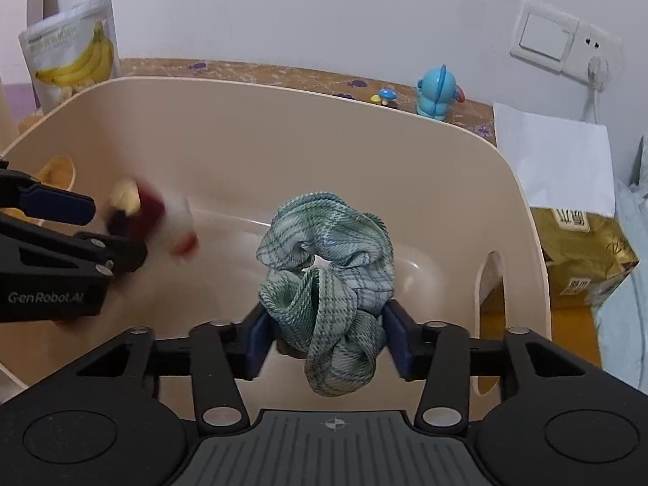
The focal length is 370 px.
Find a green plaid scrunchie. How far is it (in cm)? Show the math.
Location: (328, 271)
Opposite edges: (321, 192), (332, 396)
Apparent size = sqrt((332 - 321)^2 + (396 - 192)^2) = 204 px
Real size ≈ 7.3 cm
Distance = focal length * real size / apparent size = 370 * 7.3 / 204 = 13.2 cm
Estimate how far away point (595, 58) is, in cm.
40.5
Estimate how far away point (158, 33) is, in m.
0.51
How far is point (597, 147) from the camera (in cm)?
25.8
